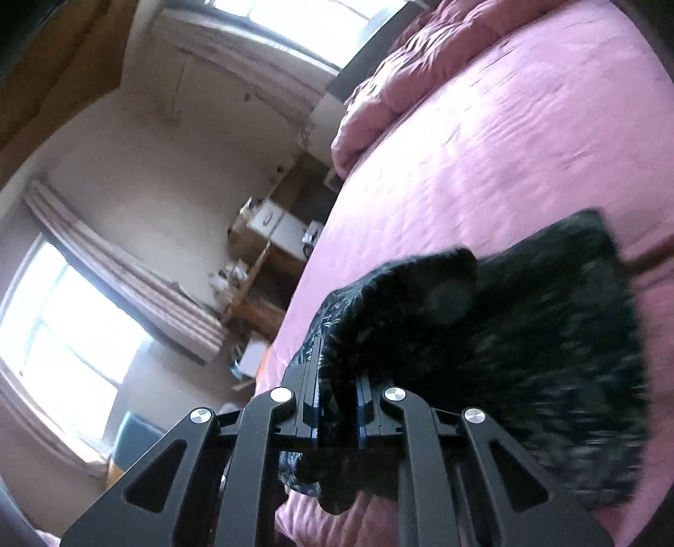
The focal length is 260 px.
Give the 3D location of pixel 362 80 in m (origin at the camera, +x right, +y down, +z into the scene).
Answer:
(0.166, -1.320, 1.319)

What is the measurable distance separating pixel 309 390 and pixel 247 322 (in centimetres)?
153.4

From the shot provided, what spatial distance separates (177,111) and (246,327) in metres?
2.236

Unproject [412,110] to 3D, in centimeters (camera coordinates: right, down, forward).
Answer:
(26.1, -60.2, 73.5)

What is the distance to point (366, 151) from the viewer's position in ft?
3.256

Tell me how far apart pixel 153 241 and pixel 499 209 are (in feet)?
6.746

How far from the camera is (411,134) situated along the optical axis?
1.989 ft

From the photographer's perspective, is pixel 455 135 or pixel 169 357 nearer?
pixel 455 135

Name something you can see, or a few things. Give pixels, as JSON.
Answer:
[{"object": "pants", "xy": [505, 344]}]

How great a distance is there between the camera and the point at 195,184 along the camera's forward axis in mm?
1871

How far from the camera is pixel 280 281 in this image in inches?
69.78

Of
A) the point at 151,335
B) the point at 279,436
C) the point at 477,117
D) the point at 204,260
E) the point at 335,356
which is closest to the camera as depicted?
the point at 279,436

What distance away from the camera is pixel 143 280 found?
1358 millimetres

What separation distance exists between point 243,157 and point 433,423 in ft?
8.474

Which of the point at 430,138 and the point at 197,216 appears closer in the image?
the point at 430,138

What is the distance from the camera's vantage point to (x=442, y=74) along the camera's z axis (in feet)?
2.082

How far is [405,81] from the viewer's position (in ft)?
2.392

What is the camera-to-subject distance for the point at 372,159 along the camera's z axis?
80.2 centimetres
